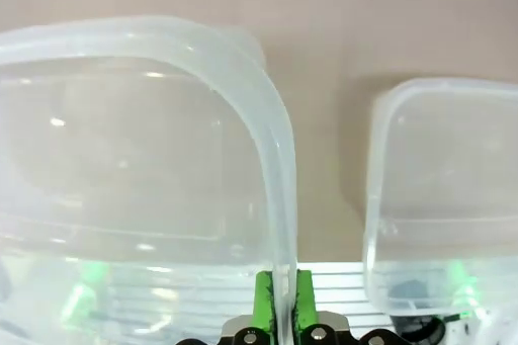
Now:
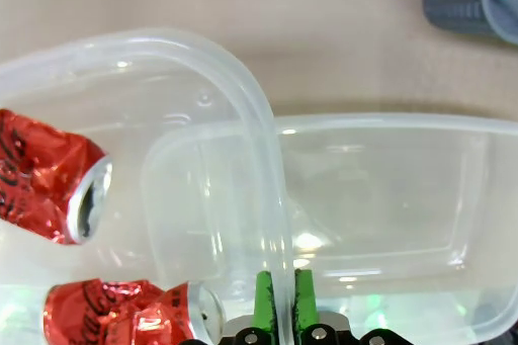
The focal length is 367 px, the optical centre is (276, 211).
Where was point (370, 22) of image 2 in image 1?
[511, 18]
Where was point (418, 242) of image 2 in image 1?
out of view
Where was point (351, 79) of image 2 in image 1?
[497, 62]
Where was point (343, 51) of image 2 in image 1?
[492, 38]
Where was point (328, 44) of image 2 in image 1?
[482, 31]
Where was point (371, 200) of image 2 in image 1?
[503, 167]
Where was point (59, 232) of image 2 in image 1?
moved
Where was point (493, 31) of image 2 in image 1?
out of view
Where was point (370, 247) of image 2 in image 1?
[497, 209]
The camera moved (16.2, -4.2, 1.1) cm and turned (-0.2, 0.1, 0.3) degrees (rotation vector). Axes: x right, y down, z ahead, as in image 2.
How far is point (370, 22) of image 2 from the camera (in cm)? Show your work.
Match in image 1: (511, 18)
Lens distortion: too large to triangulate
Estimated depth ~ 27.8 cm
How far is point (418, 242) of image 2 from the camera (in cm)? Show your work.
Match in image 1: out of view, so can't triangulate
Estimated depth ~ 36.8 cm
